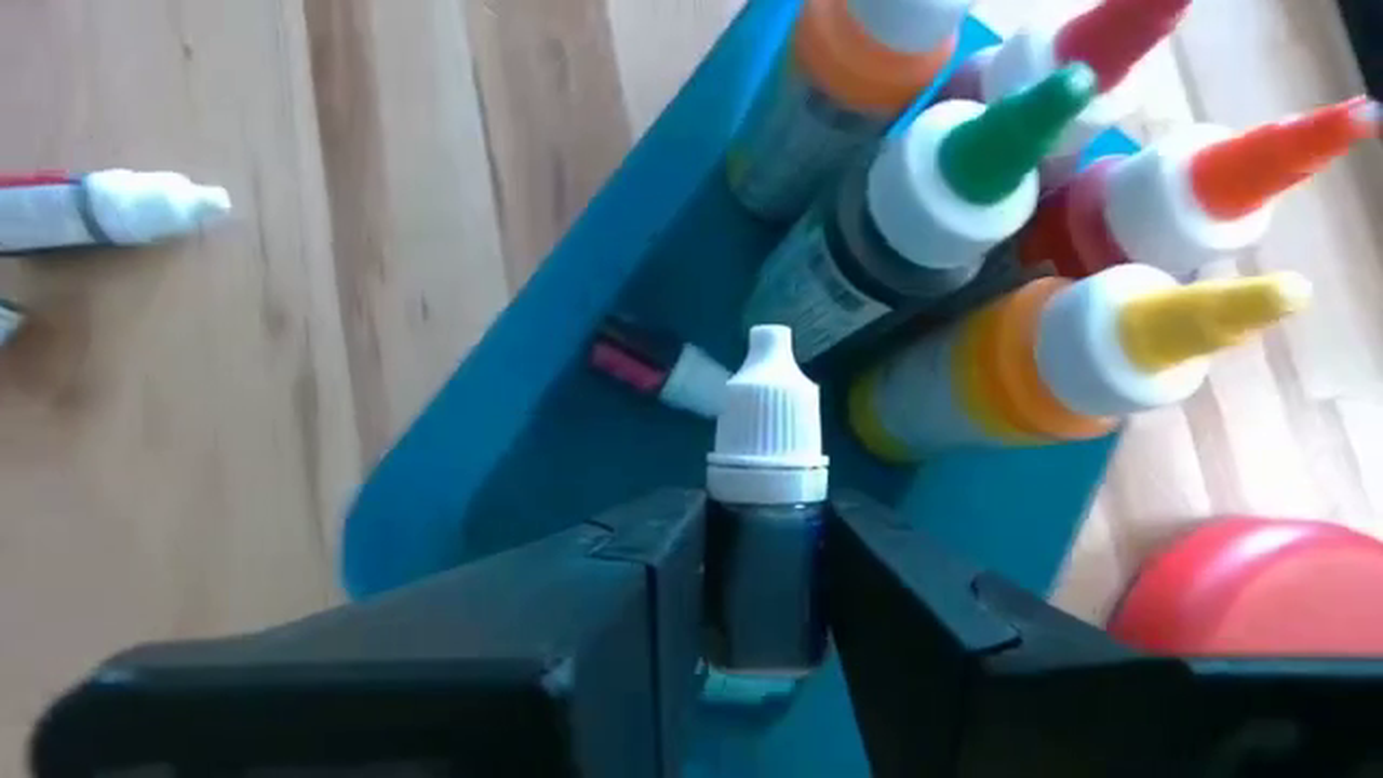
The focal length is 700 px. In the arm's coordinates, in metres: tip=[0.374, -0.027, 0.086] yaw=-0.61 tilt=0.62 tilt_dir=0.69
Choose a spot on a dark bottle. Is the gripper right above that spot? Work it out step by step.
Dark bottle: at (766, 519)
Spot straight below the gripper: (772, 508)
Offset right in the picture ≈ -0.005 m
Offset up in the picture ≈ -0.003 m
Picture right, in the arm's axes = (cos(yaw), sin(yaw)) = (cos(-0.61), sin(-0.61)) = (0.820, -0.573)
Picture up, in the arm's axes = (-sin(yaw), cos(yaw)) = (0.573, 0.820)
Move = offset right × picture right + offset up × picture up = -0.005 × (0.820, -0.573) + (-0.003) × (0.573, 0.820) = (-0.006, 0.000) m
Goal = tip + move = (0.374, -0.027) + (-0.006, 0.000) = (0.368, -0.027) m
Distance to move = √((-0.006)² + 0.000²) = 0.006 m
Lined up (within 0.02 m)? 0.006 < 0.02, so yes
